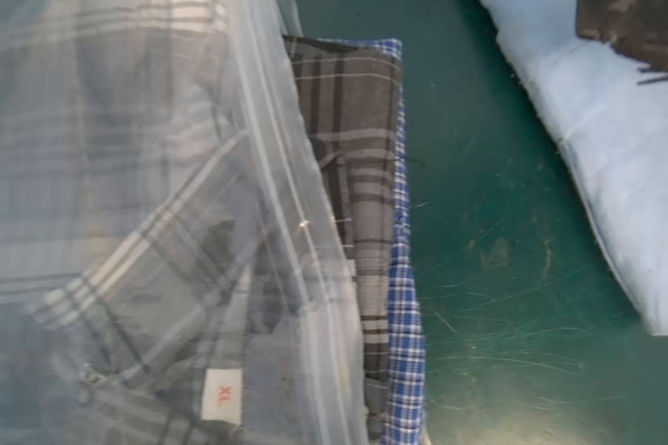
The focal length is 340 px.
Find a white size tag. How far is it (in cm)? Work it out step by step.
Location: (222, 394)
Edges: (202, 396), (241, 397)
Size in the image = sqrt((241 - 202)^2 + (397 - 396)^2) = 39 px
Real size ≈ 1.6 cm
Depth = focal length * real size / size in the image = 340 * 1.6 / 39 = 13.9 cm
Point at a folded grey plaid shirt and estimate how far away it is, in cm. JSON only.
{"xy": [355, 134], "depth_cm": 14.2}
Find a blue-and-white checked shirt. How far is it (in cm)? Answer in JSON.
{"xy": [406, 326], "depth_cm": 14.9}
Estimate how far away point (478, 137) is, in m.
0.171
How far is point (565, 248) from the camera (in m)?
0.164
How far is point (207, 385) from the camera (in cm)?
13.6
